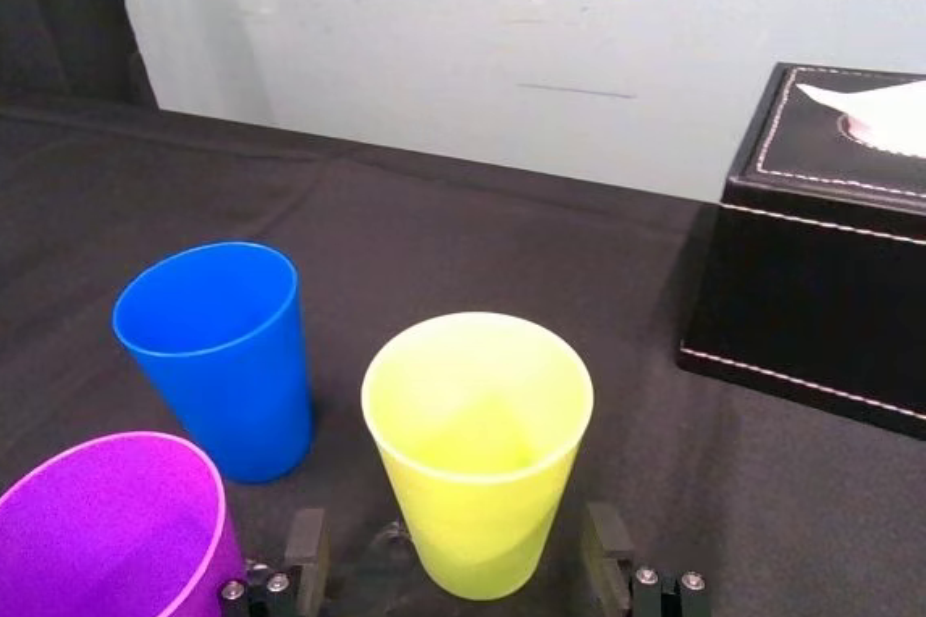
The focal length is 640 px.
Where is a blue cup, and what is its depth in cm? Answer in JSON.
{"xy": [222, 354], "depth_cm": 20.1}
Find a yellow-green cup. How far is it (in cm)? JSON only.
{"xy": [479, 449], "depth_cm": 22.5}
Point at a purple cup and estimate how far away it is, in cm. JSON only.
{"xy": [94, 580], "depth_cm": 18.9}
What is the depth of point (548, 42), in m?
0.635
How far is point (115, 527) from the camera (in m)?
0.188
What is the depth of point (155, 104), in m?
0.795
